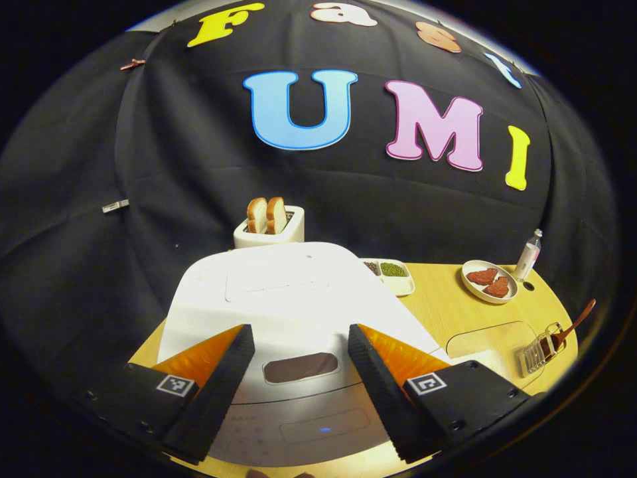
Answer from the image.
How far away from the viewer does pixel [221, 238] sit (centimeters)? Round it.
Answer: That's 66 centimeters.
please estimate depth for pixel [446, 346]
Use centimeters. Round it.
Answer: 30 centimeters, roughly.
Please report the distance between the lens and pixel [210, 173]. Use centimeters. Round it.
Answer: Depth: 56 centimeters.
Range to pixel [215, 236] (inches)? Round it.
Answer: 26 inches from the camera.
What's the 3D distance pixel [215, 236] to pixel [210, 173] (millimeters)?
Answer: That's roughly 243 millimeters.
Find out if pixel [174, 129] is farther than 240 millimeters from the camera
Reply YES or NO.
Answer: YES
